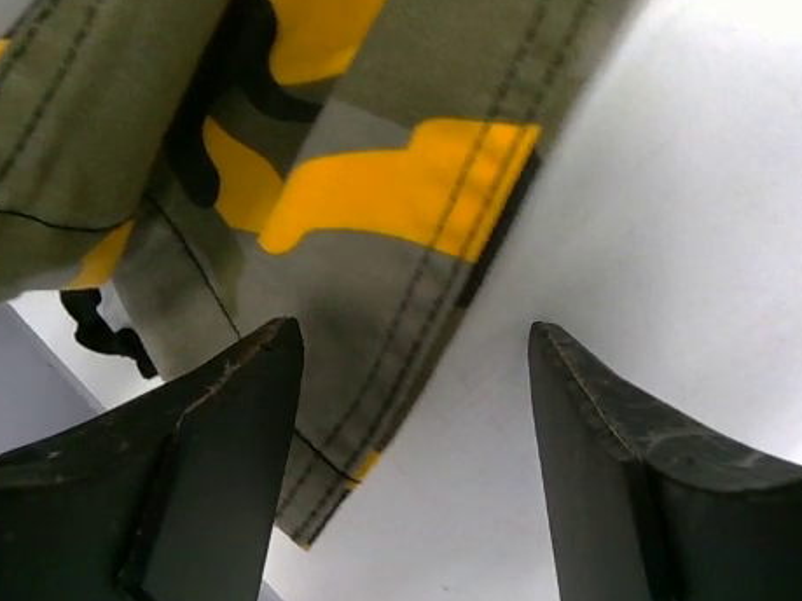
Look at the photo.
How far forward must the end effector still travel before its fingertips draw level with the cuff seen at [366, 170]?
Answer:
Approximately 1.0 in.
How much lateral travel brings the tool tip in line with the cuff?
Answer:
My estimate is 0.4 in to the left.
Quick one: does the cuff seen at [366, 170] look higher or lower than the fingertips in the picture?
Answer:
The cuff seen at [366, 170] is higher in the picture.
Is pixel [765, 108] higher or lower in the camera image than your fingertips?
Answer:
In the camera image, pixel [765, 108] appears higher than the fingertips.
